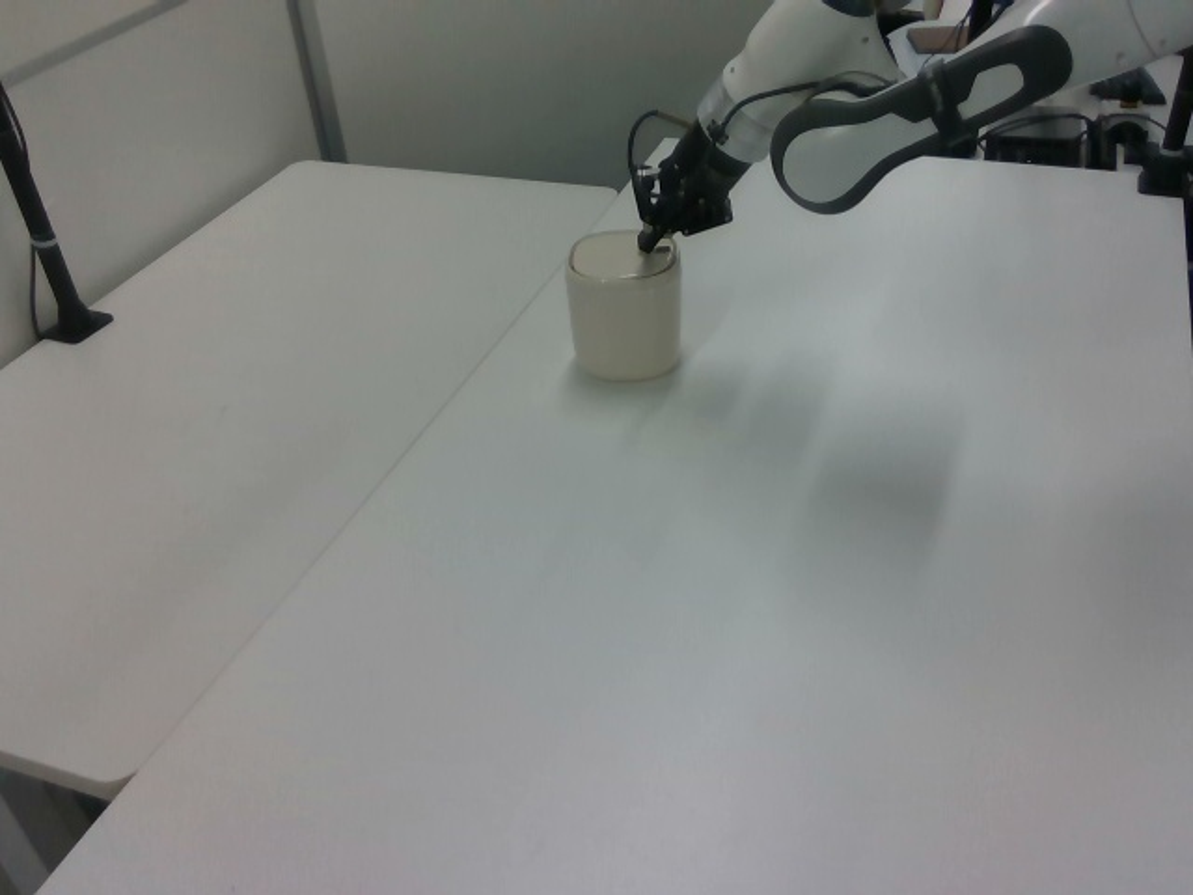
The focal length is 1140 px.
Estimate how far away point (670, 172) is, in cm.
117.9
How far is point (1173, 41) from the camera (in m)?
0.88
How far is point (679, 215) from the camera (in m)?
1.23
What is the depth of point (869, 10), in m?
1.02
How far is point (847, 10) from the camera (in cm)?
100.2
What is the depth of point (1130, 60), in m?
0.90
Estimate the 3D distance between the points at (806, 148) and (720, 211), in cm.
25.8
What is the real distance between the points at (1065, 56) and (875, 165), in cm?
16.6
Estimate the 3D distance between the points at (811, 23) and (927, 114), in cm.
14.8
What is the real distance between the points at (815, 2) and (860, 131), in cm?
13.3
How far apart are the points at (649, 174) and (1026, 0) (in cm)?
41.0
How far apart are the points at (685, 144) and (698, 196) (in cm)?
6.6
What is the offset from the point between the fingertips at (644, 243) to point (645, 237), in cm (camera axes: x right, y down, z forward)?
0.1, -0.3, -1.8
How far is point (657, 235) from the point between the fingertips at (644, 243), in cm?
2.8
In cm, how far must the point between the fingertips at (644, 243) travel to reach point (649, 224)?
3.9
